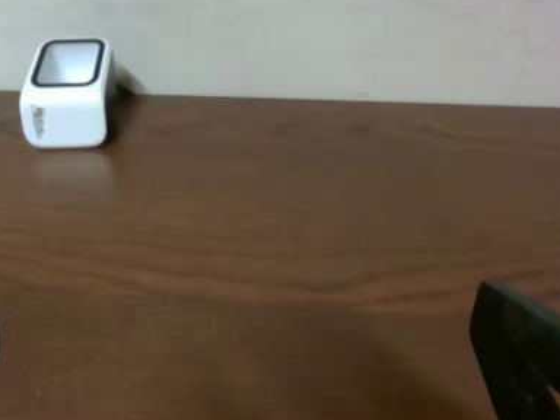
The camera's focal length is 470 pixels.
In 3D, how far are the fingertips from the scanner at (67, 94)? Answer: 41.8 cm
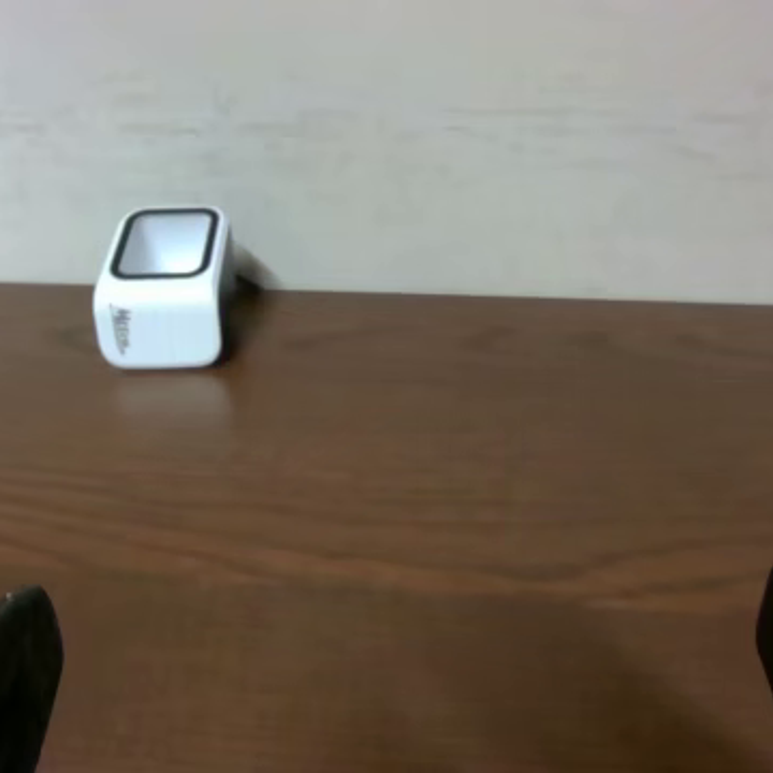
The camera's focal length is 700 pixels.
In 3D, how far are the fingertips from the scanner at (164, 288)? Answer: 41.8 cm
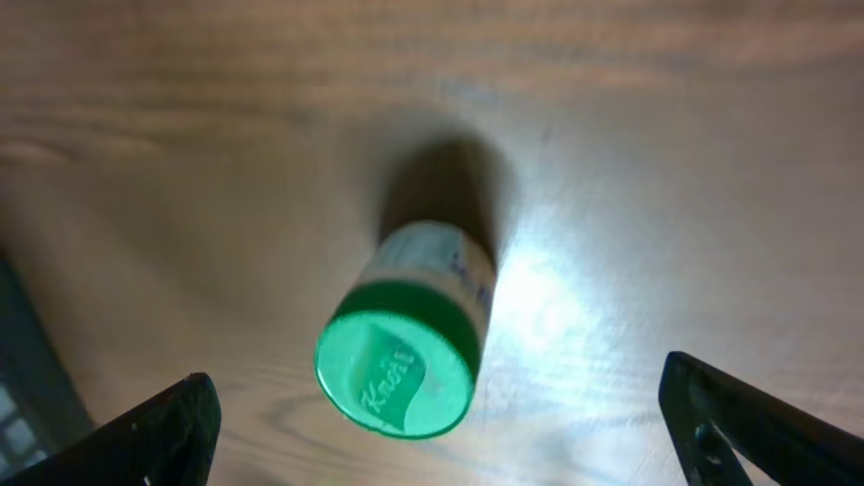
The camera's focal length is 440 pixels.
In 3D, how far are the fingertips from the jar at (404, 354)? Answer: 6.6 cm
